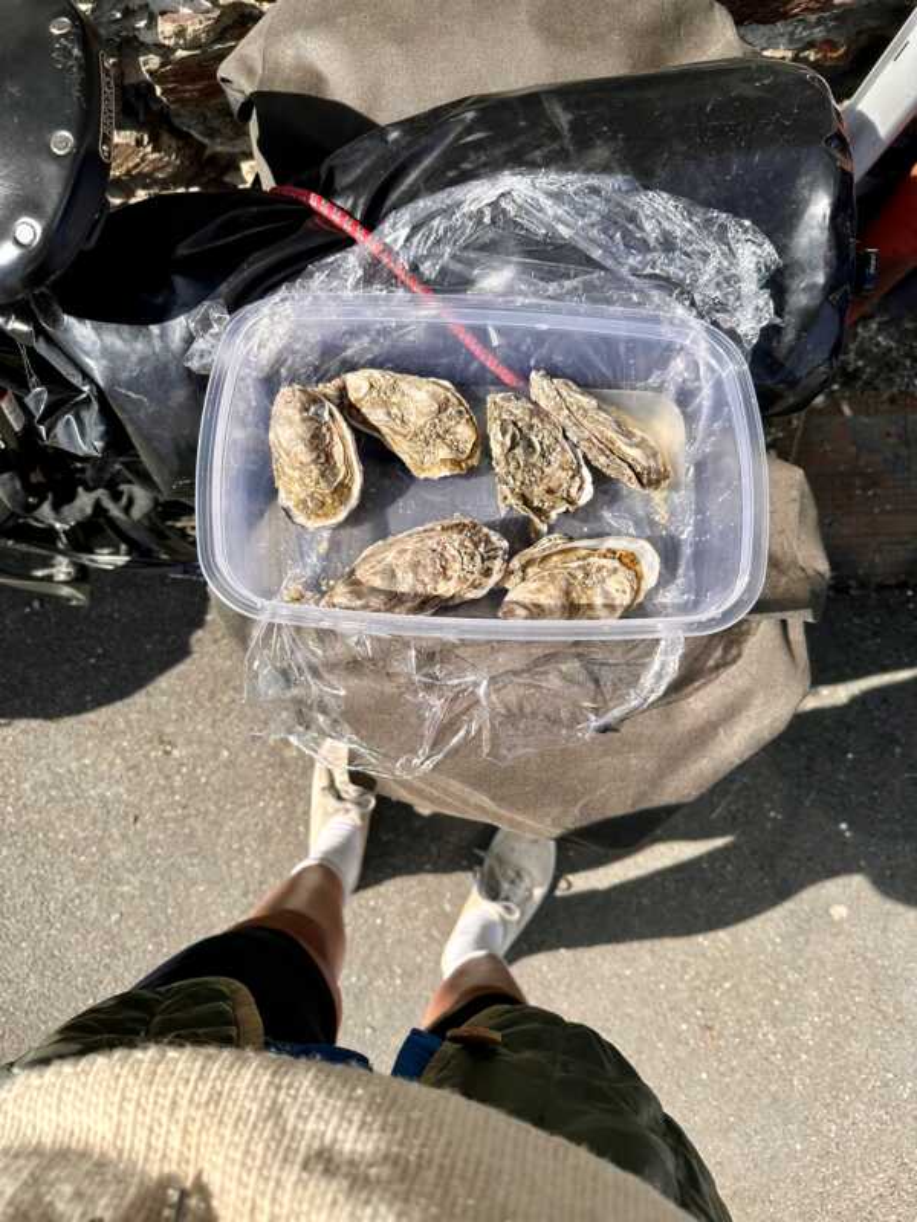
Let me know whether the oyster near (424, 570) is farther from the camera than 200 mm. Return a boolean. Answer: true
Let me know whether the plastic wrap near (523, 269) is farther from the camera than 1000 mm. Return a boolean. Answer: false
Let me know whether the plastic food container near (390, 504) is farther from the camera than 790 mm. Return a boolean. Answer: false
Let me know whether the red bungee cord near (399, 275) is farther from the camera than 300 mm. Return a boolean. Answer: true
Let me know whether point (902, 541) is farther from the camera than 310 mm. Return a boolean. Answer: true
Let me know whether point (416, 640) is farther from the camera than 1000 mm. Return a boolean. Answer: false
